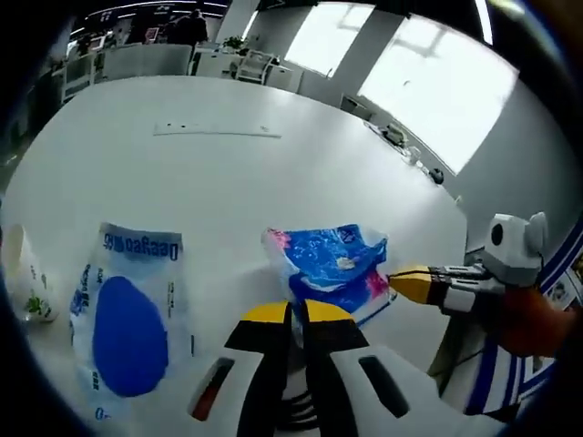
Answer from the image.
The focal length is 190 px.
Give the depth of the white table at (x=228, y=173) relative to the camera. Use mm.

277mm

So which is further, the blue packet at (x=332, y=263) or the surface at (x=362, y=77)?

The surface at (x=362, y=77)

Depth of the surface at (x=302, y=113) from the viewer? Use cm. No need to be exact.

69cm

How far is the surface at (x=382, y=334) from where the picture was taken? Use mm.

199mm

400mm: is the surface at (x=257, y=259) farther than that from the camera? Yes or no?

No

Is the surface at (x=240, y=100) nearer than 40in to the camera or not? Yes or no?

Yes

